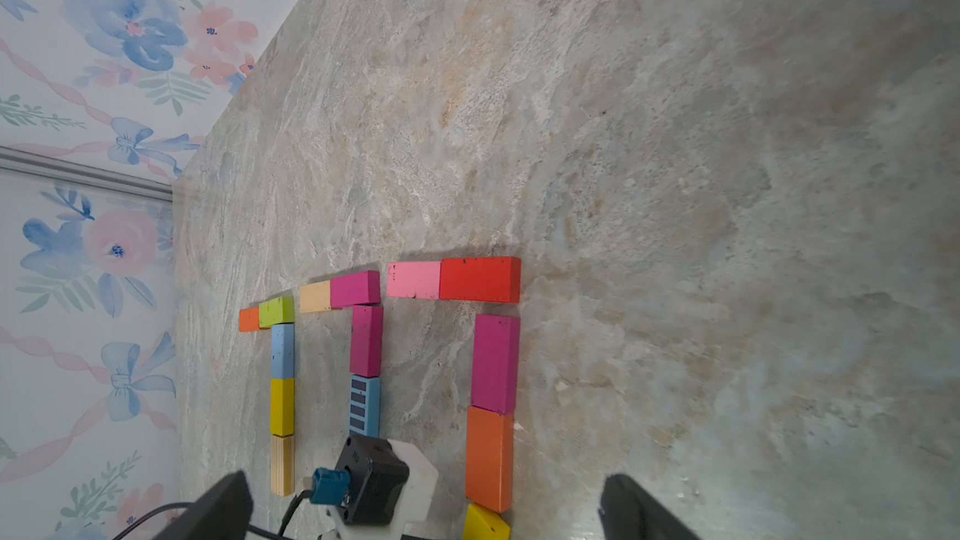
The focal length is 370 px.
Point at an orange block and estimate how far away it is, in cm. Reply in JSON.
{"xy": [490, 429], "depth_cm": 25.8}
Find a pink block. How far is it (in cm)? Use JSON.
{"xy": [494, 376], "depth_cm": 25.9}
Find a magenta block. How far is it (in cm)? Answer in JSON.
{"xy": [365, 355], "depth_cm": 34.8}
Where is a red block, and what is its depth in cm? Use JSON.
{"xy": [475, 279], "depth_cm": 27.2}
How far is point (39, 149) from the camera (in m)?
0.703
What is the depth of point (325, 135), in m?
0.443
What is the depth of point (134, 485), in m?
0.700
